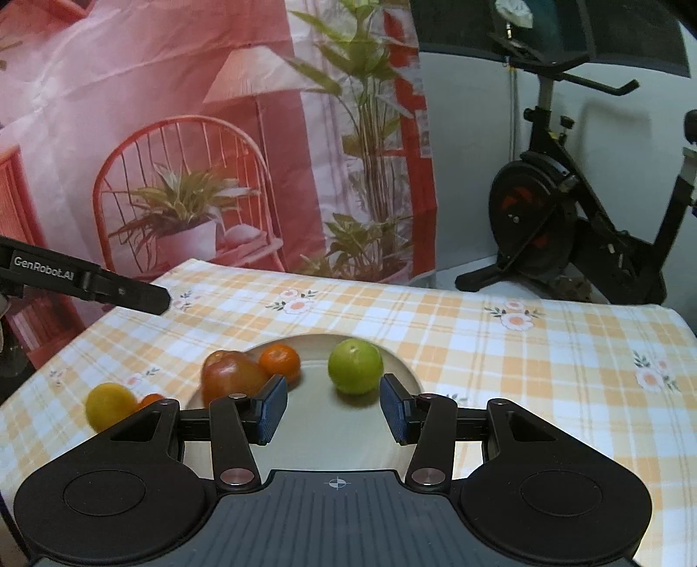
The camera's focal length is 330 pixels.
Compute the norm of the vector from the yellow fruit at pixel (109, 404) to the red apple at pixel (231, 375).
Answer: Approx. 5.1 in
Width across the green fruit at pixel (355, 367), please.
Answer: Approx. 1.8 in
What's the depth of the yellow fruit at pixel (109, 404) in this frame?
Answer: Approx. 9.1 in
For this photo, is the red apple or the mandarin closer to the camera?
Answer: The red apple
